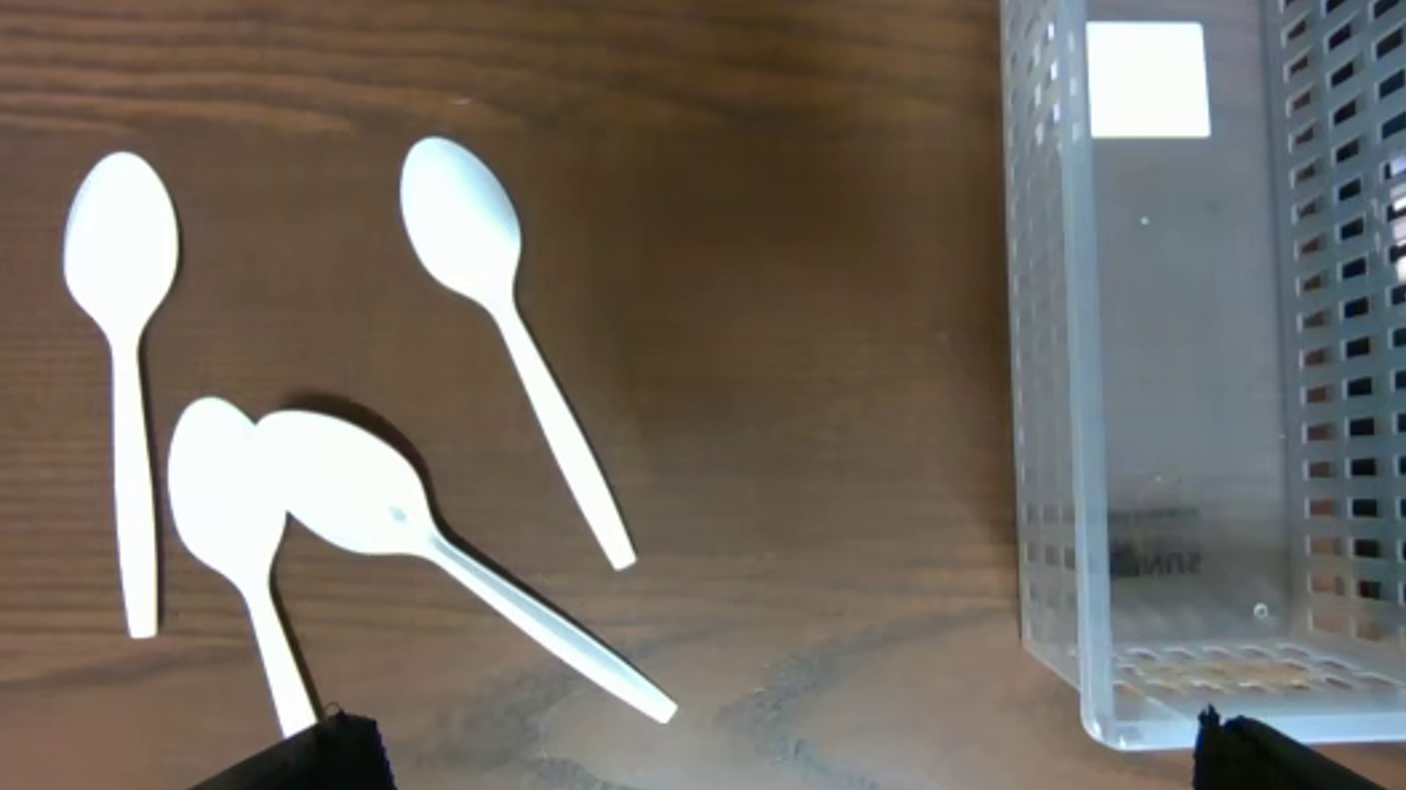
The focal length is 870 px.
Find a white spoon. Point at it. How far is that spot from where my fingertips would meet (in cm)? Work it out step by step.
Where the fingertips would meet: pixel (774, 763), depth ≈ 9.5 cm
White spoon: pixel (121, 228), depth ≈ 29.9 cm
Forward = object depth − fingertip depth = 29.9 − 9.5 = 20.4 cm
Right of the fingertips ≈ -23.0 cm
Down from the fingertips ≈ -11.3 cm
Total distance = √(forward² + right² + down²) = √(20.4² + (-23.0)² + (-11.3)²) = 32.8 cm
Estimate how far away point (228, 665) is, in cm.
29.3
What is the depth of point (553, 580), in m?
0.302
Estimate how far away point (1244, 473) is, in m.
0.318
